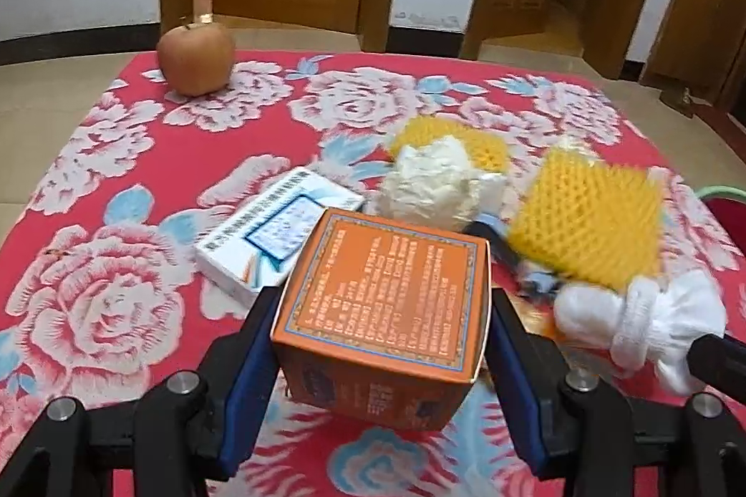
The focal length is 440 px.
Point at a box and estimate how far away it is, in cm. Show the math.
Location: (384, 304)
Edges: (281, 300), (485, 342)
Size in the image = sqrt((485 - 281)^2 + (342 - 300)^2) = 208 px
Actual size ≈ 4.8 cm
Depth = focal length * actual size / size in the image = 440 * 4.8 / 208 = 10.2 cm
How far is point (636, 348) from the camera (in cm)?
15.3
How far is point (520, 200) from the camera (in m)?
0.302
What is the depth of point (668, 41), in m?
2.050
